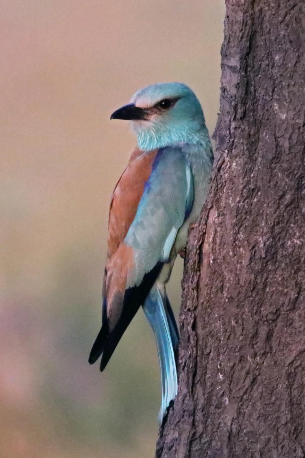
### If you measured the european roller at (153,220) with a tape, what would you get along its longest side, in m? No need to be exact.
about 0.28 metres

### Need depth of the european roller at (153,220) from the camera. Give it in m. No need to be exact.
about 0.60 metres

